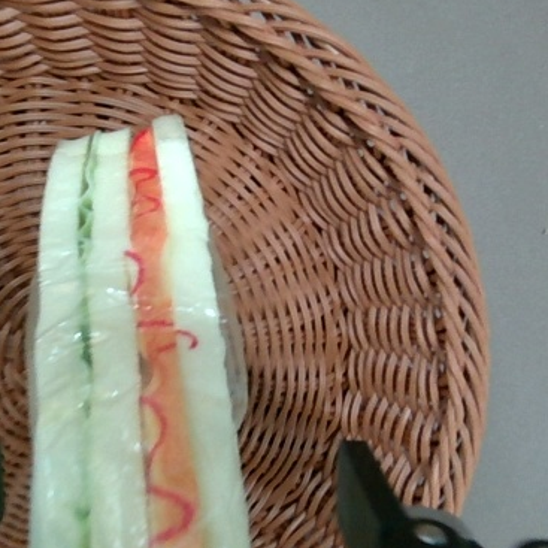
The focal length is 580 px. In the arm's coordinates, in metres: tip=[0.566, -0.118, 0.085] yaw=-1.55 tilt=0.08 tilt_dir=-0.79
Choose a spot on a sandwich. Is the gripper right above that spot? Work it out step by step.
Sandwich: pixel (135, 365)
Spot straight below the gripper: (174, 451)
Offset right in the image ≈ -0.009 m
Offset up in the image ≈ 0.031 m
Image right, in the arm's axes = (cos(yaw), sin(yaw)) = (cos(-1.55), sin(-1.55)) = (0.021, -1.000)
Image up, in the arm's axes = (-sin(yaw), cos(yaw)) = (1.000, 0.021)
Move = offset right * image right + offset up * image up = -0.009 * (0.021, -1.000) + 0.031 * (1.000, 0.021) = (0.031, 0.010) m
Target = tip + move = (0.566, -0.118) + (0.031, 0.010) = (0.597, -0.108) m
Length of the move = sqrt(0.031^2 + 0.010^2) = 0.033 m
Lined up (within 0.02 m)? 0.033 >= 0.02, so no
